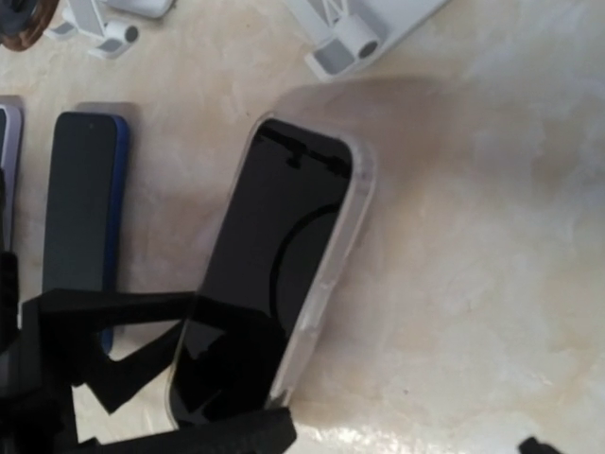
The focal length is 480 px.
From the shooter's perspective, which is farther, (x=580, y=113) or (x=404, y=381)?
(x=404, y=381)

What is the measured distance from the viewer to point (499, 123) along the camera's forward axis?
0.17m

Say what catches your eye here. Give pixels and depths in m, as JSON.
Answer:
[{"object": "stand", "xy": [359, 33], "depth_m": 0.177}, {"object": "phone", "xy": [275, 275], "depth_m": 0.175}, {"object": "table", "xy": [156, 208], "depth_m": 0.254}]

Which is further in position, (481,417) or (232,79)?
(232,79)

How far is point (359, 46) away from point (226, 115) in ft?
0.26

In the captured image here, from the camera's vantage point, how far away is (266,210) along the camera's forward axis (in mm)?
183

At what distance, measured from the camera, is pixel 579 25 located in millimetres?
151

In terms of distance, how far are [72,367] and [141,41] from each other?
181 millimetres

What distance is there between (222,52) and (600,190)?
0.589 ft

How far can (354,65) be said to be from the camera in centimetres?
18.5

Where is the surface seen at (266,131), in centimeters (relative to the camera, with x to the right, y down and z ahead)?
(-1.3, -3.8, 18.8)

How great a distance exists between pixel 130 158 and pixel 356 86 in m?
0.14

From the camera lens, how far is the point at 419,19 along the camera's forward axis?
180 millimetres

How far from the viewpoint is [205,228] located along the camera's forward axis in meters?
0.24

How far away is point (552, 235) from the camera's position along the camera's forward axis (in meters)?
0.16

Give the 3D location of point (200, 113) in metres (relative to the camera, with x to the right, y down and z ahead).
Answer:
(-0.049, -0.058, 0.238)

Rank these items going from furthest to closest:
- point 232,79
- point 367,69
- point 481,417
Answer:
point 232,79 → point 367,69 → point 481,417

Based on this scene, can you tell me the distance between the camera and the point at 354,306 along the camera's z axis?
19.7 cm
